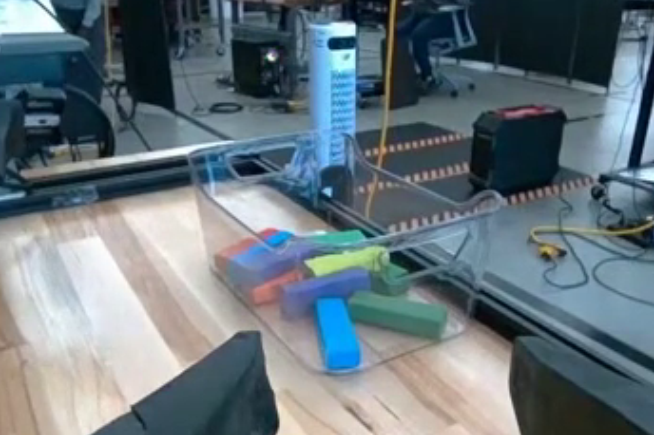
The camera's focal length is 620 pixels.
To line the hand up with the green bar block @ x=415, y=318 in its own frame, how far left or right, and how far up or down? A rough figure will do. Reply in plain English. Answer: Aligning the claw with the green bar block @ x=415, y=318 in the gripper's frame takes 2 in to the right and 6 in down.
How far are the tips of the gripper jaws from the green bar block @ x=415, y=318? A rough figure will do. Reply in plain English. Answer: Around 15 in to the green bar block @ x=415, y=318.
